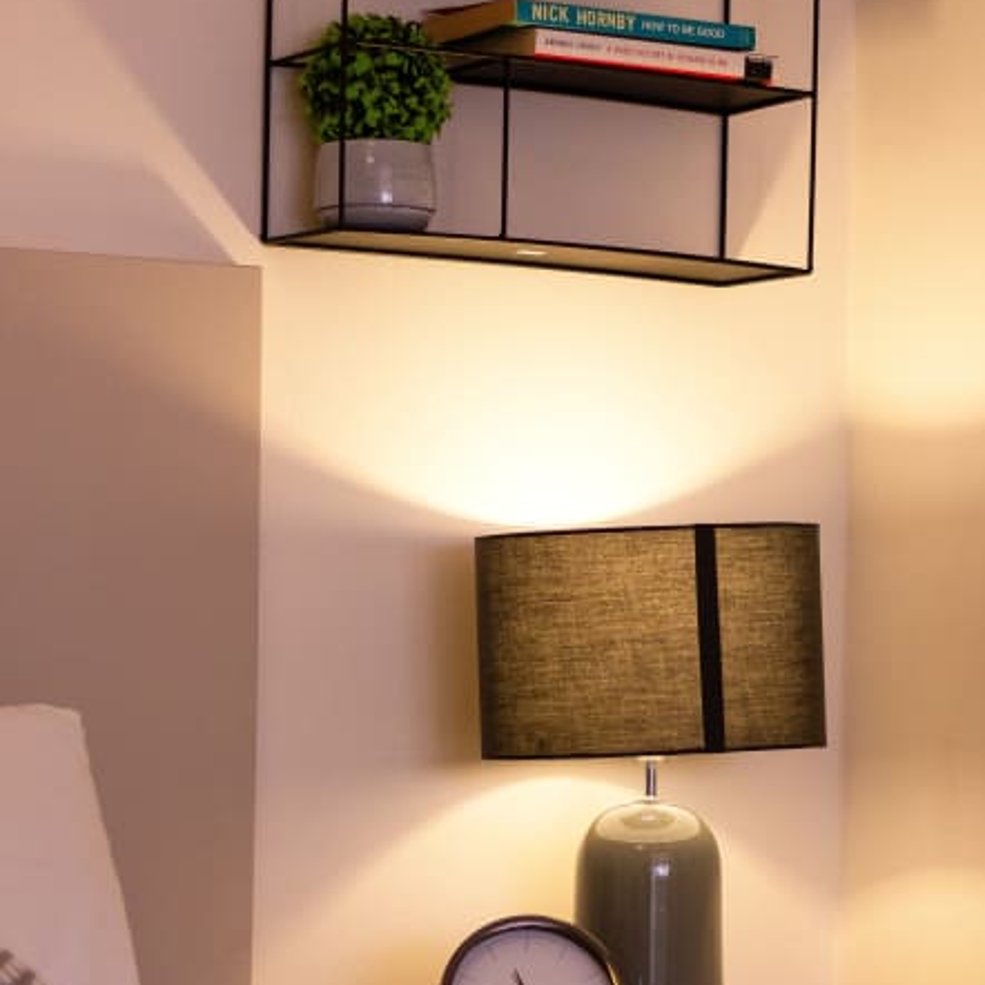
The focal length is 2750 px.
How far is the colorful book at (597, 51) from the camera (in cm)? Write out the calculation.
Edges: (469, 42), (746, 72)
True size ≈ 30.5 cm
Apparent size = sqrt((746 - 469)^2 + (72 - 42)^2) = 279 px
Depth = focal length * true size / apparent size = 2750 * 30.5 / 279 = 300.6 cm
